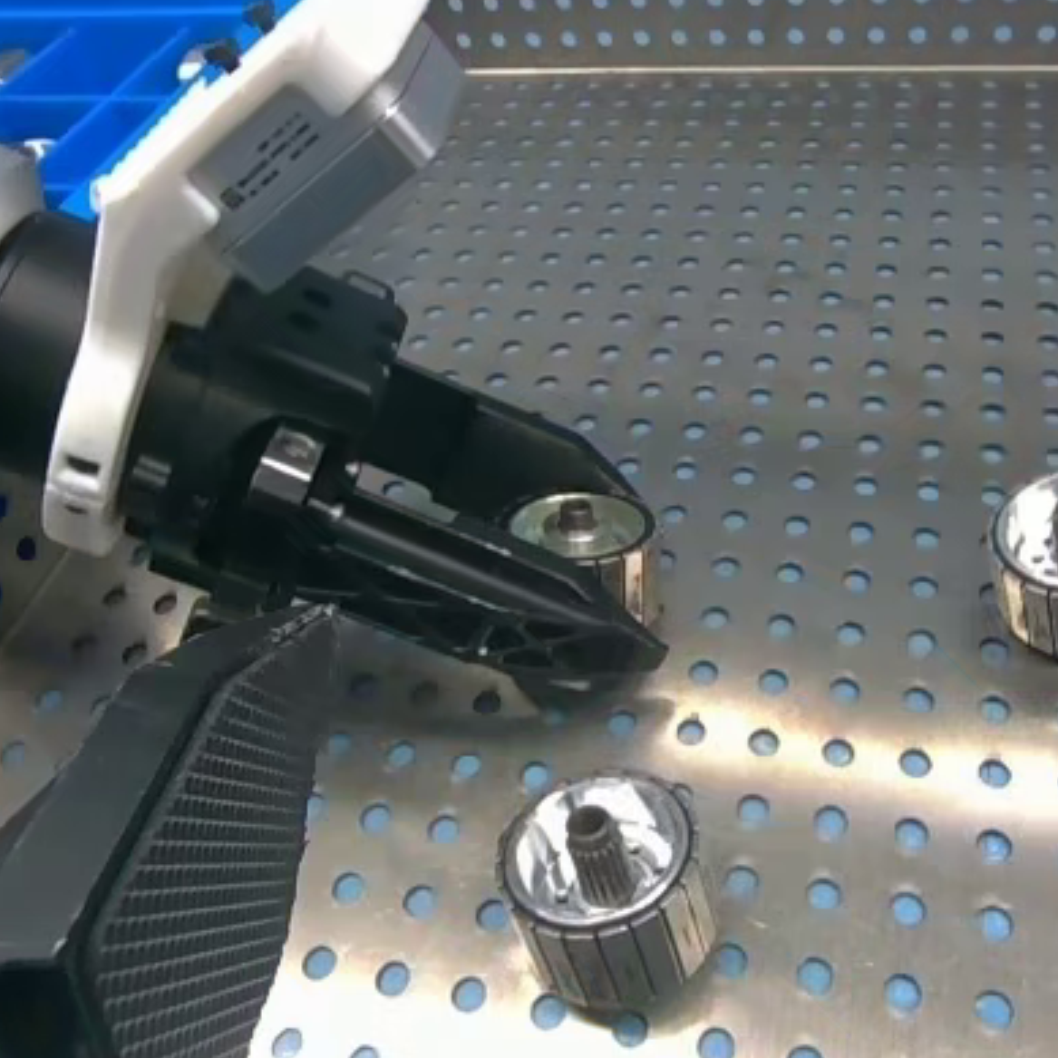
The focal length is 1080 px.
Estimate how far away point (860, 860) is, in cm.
21.6
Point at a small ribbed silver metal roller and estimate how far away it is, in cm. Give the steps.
Pixel: (599, 868)
Edge pixels: (577, 782), (639, 1008)
Size in pixels = sqrt((639 - 577)**2 + (1008 - 782)**2) = 234 px
Physical size ~ 4.3 cm
Distance = focal length * physical size / size in pixels = 1080 * 4.3 / 234 = 19.8 cm
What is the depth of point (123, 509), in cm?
20.9
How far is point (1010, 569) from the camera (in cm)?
23.8
